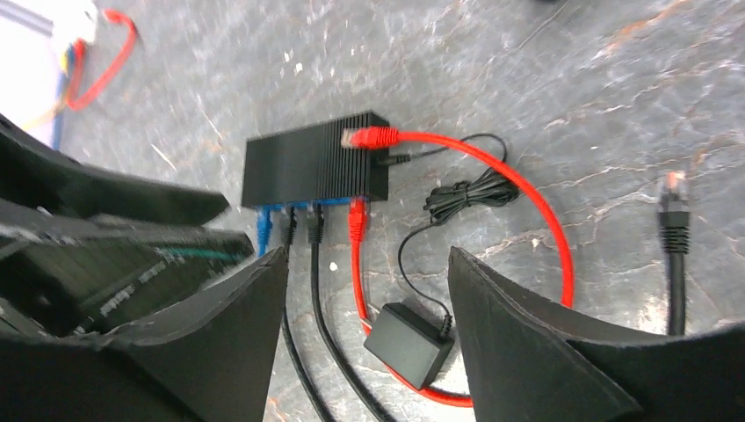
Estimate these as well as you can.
> Is the red plug at <371, 138> inside 400 mm of the manipulator's finger tips? (Y/N)
Y
> how much to nudge the hand left or right for the black ribbed switch box at <301, 169>
No need to be exact. Reply in plain English.
56 mm to the left, more or less.
> The black ribbed switch box at <301, 169>: how far in front of the fingers, along the direction the hand points? No need to be exact. Reply in plain English.
147 mm in the pointing direction.
